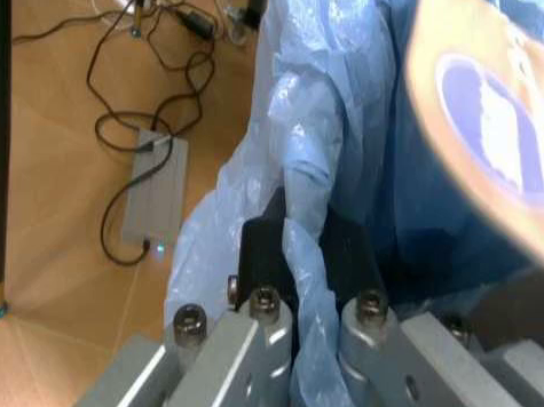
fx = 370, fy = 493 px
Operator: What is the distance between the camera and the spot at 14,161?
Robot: 851 mm
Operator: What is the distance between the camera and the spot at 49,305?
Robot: 744 mm
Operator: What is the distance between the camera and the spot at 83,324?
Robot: 751 mm
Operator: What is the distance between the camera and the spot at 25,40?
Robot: 1013 mm
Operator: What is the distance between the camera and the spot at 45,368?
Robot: 692 mm
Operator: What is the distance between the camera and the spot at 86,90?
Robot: 1014 mm
